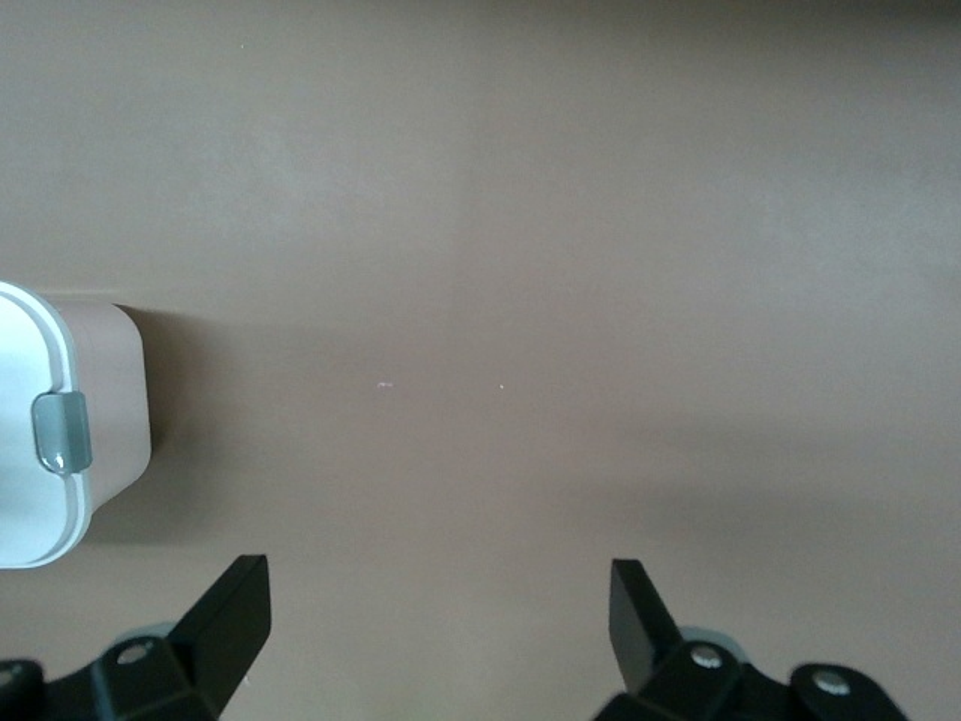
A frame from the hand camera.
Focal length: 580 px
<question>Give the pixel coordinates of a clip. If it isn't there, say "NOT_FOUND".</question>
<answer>(60, 431)</answer>
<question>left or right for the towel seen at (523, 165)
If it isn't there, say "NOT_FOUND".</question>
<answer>NOT_FOUND</answer>
